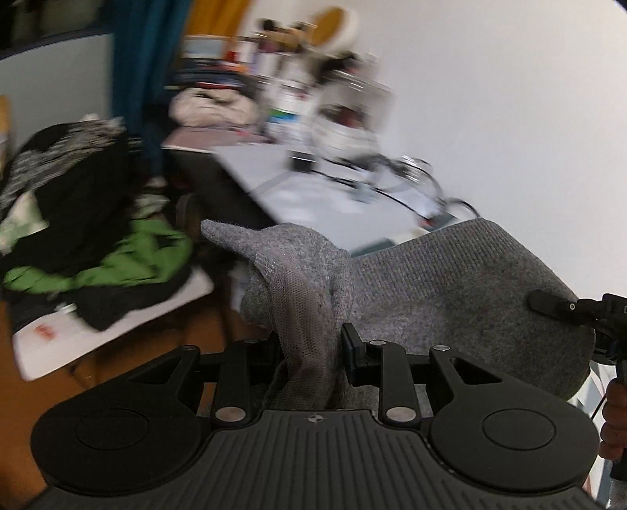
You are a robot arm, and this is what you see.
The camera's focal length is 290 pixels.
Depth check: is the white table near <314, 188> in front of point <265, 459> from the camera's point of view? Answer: Nope
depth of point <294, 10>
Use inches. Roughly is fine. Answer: That's 33 in.
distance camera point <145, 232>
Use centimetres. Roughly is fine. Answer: Depth: 56 cm.
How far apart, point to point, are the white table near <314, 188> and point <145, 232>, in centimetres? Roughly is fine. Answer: I'd say 38 cm.
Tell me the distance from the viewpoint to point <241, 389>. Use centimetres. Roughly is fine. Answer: I'd estimate 7 cm.
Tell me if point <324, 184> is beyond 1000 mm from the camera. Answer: Nope
